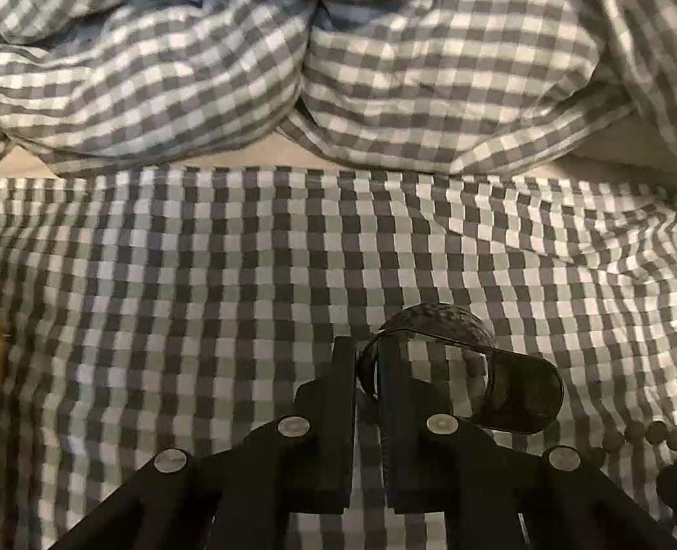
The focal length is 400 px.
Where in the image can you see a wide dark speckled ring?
[456, 322]

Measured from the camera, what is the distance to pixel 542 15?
0.530ft

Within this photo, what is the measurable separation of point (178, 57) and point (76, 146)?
8.6cm

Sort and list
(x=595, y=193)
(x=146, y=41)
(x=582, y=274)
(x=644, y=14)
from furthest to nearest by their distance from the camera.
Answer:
(x=595, y=193), (x=582, y=274), (x=146, y=41), (x=644, y=14)

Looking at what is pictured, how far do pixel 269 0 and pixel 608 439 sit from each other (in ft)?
0.991

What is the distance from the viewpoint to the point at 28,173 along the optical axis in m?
0.225

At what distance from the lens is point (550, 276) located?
0.215 m

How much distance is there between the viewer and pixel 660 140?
0.696 feet

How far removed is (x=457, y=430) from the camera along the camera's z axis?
80mm

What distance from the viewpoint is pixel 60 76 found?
19.3 centimetres

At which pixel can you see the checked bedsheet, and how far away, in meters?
(151, 310), 0.194 meters

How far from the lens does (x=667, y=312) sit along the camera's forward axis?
198 mm

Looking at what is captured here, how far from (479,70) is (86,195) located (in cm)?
25.1

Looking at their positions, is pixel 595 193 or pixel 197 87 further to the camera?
pixel 595 193

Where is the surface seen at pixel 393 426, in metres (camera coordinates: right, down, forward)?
(0.012, 0.035, 0.087)

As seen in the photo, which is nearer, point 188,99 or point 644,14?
point 644,14

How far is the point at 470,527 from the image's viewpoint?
54 millimetres

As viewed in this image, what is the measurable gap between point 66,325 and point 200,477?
16.5 cm

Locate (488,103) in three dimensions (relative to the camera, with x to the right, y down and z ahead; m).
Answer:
(0.082, -0.094, 0.193)
